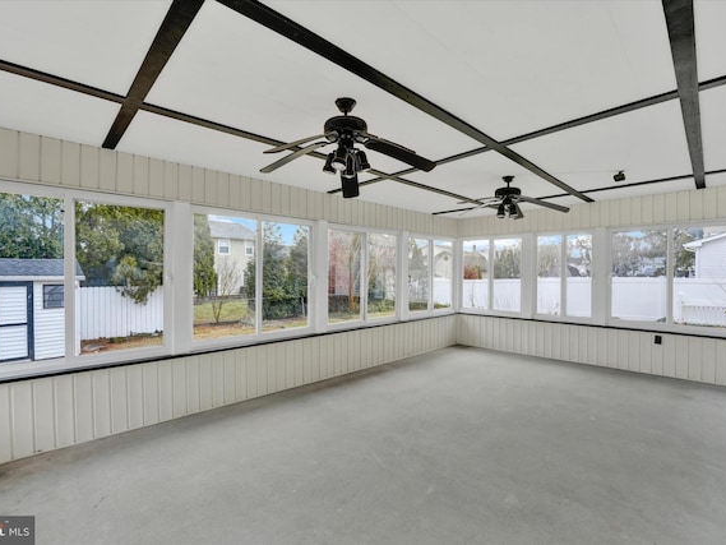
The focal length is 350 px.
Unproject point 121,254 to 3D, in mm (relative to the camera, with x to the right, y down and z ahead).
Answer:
(-2316, -170, 3342)

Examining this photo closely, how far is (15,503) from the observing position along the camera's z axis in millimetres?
2201

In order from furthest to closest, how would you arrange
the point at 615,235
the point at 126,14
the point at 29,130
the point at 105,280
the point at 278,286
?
the point at 615,235 > the point at 278,286 > the point at 105,280 > the point at 29,130 > the point at 126,14

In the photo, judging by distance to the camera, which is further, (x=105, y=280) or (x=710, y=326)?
(x=710, y=326)

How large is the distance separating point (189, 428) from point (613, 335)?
598 cm

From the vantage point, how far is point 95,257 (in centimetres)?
319

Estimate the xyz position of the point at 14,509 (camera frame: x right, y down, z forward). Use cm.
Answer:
(-217, 148, 215)

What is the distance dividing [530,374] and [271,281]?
12.8ft

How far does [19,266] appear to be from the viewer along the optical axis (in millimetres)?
2835

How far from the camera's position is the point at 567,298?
6099 millimetres

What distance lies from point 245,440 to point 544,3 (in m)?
3.54

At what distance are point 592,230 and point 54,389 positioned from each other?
7124mm

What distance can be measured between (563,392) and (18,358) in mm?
5542

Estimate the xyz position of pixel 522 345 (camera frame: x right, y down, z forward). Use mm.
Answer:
(2863, 1312, 6460)

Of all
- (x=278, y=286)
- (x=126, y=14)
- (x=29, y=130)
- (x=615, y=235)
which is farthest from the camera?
(x=615, y=235)

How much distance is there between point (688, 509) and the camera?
2234 mm

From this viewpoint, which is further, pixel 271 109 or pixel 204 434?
pixel 204 434

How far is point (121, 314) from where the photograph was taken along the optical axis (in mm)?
3347

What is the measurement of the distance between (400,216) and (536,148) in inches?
117

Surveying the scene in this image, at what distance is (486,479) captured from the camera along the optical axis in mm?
2544

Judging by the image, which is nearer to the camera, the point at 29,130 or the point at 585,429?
the point at 29,130

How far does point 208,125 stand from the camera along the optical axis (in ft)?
8.93

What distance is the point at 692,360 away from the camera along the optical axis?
16.2ft
